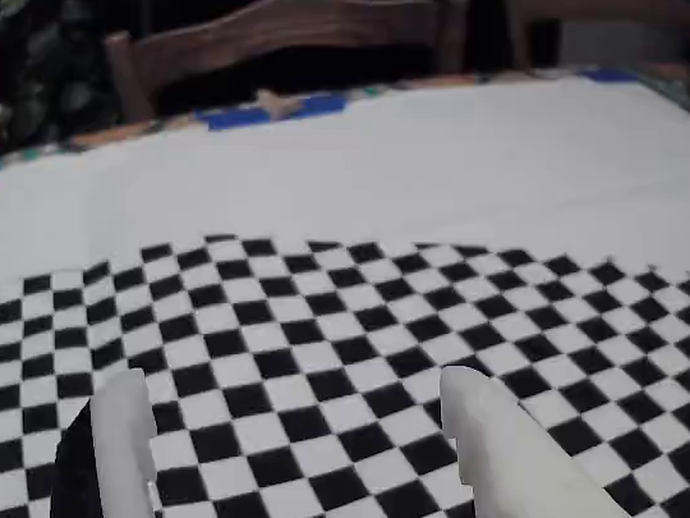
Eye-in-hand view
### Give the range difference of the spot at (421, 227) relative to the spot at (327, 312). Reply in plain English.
Around 7.5 centimeters deeper.

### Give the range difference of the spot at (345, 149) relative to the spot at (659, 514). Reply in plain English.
Around 31.1 centimeters deeper.

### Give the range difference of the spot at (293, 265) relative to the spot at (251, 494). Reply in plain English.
Around 14.1 centimeters deeper.

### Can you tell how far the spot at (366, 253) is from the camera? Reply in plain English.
The camera is 41.5 centimeters from the spot at (366, 253).

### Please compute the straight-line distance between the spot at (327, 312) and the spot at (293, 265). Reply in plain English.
approx 4.9 centimeters

